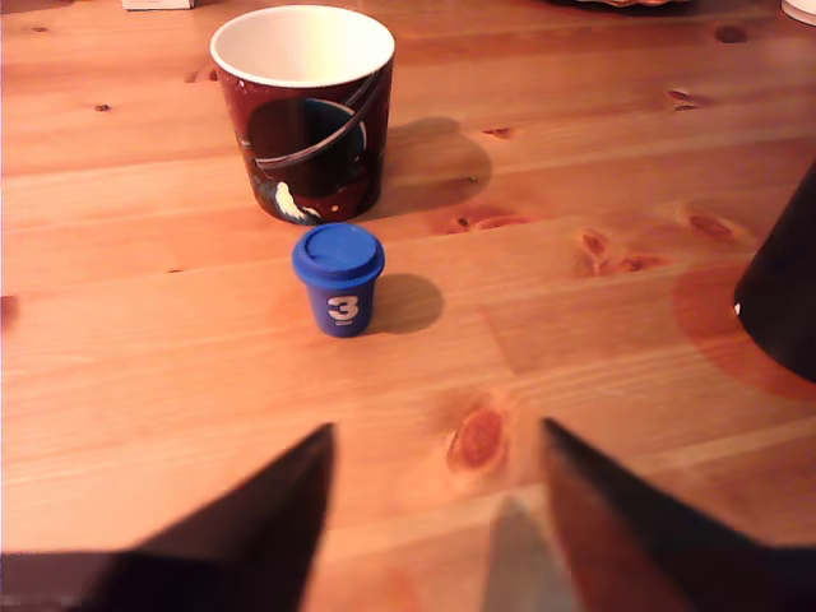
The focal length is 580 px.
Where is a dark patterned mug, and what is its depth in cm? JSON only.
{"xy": [304, 70], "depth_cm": 30.8}
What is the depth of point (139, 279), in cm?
26.8
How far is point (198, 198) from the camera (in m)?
0.311
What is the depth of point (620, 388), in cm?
23.9
